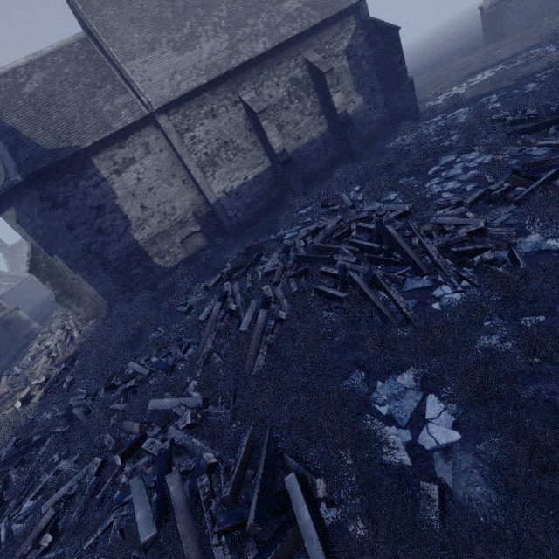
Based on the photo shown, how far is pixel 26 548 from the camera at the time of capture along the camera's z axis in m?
4.84

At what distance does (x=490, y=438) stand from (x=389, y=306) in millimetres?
2888

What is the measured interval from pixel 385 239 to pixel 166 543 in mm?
7720

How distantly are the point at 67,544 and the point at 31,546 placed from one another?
0.74 metres

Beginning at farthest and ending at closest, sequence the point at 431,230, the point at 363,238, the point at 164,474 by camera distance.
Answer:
the point at 363,238
the point at 431,230
the point at 164,474

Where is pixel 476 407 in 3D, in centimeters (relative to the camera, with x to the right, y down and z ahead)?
(255, 166, 362)

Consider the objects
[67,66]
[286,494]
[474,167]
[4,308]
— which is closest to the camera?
[286,494]

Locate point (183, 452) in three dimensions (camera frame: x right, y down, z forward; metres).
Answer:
(-1.73, 3.14, 5.06)

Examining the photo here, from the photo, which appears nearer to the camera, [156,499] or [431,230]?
[156,499]

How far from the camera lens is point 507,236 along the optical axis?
5.75m

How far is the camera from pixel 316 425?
429cm

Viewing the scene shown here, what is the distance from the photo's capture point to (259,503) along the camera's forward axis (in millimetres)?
3500

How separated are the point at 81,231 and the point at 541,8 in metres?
38.0

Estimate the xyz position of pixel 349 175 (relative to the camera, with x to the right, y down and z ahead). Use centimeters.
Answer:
(373, -549, 1482)

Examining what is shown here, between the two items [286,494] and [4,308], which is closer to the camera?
[286,494]

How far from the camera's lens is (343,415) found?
4305mm

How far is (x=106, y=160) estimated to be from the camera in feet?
42.2

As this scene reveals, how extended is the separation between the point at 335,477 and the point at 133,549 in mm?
3218

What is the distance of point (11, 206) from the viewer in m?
12.9

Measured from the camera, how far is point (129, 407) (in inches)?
270

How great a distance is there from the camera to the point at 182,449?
5.02 metres

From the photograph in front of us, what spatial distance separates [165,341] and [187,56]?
43.6 feet

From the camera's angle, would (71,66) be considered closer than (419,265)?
No
